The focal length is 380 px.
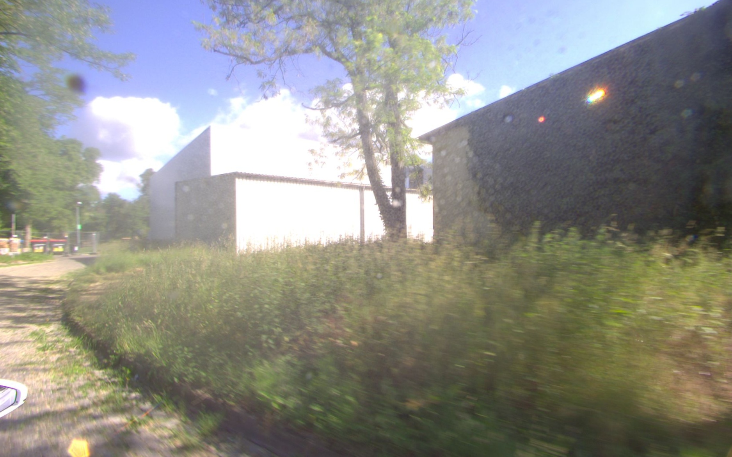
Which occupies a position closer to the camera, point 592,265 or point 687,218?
point 592,265

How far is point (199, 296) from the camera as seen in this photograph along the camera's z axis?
521 centimetres

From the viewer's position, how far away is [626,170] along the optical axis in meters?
8.05

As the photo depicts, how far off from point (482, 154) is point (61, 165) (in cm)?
2485

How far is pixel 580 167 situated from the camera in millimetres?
8677

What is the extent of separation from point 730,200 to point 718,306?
4.85m

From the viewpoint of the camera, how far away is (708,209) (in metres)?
7.24

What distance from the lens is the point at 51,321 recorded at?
7.29 m

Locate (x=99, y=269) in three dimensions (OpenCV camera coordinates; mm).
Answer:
(-10666, 1580, 15302)

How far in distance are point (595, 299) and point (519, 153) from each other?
25.7ft

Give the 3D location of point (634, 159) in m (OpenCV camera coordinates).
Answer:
(5.69, -1.40, 8.16)

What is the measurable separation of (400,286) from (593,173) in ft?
22.0

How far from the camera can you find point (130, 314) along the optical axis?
6.35 metres

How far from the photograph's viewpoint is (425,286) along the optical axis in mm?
3915

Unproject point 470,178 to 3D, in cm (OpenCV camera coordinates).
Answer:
(317, -145, 1163)

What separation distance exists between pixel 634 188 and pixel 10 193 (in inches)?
1876

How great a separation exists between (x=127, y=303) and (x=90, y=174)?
7819cm

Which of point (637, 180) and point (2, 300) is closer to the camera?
point (637, 180)

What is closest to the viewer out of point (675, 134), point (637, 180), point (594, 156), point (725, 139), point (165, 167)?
point (725, 139)

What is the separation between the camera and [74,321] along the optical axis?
7.09 meters

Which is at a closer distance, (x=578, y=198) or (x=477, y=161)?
(x=578, y=198)

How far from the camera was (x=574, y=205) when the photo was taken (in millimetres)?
8777

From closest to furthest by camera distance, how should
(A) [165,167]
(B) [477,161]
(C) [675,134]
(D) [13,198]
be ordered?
(C) [675,134] < (B) [477,161] < (D) [13,198] < (A) [165,167]
